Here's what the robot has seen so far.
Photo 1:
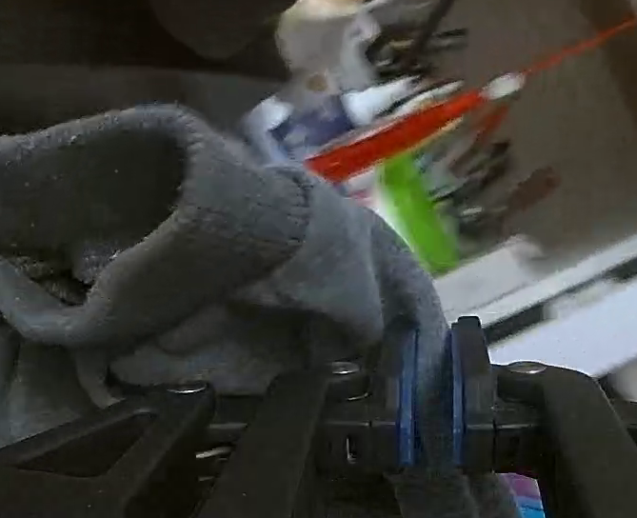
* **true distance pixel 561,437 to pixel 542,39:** 24.3 inches
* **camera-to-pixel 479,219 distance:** 22.7 inches
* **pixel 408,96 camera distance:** 21.3 inches
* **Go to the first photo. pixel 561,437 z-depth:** 3.2 inches
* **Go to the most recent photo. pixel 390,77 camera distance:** 21.6 inches
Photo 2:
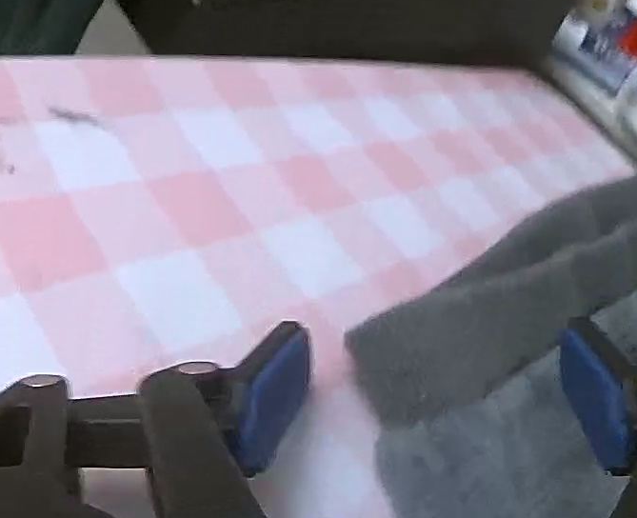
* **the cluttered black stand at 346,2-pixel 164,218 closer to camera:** Pixel 164,218
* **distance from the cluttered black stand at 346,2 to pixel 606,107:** 11.4 inches
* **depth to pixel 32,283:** 6.0 inches
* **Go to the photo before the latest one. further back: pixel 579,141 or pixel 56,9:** Pixel 579,141
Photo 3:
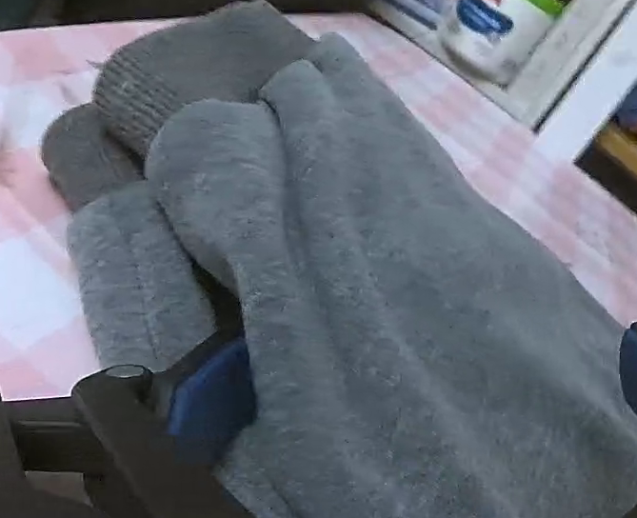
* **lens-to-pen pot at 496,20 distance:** 23.3 inches
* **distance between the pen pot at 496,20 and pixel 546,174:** 7.3 inches
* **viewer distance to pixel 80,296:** 6.2 inches
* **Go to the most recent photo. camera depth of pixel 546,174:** 19.2 inches
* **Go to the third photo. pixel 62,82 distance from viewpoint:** 8.7 inches
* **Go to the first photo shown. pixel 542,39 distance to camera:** 24.7 inches
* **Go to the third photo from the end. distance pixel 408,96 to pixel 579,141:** 7.5 inches
